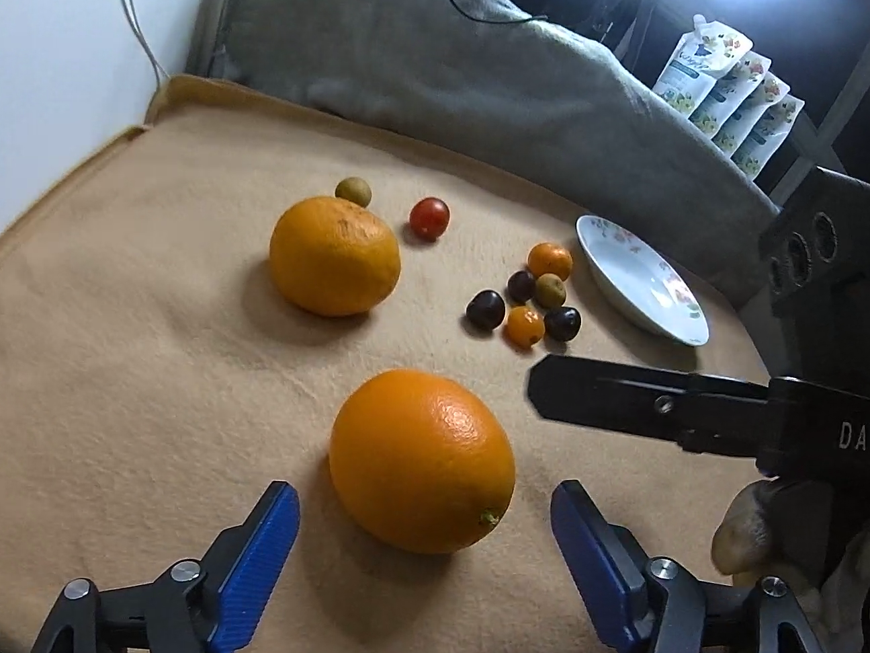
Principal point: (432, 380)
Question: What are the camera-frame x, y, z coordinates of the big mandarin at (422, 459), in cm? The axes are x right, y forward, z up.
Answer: -0.2, 12.9, -2.6

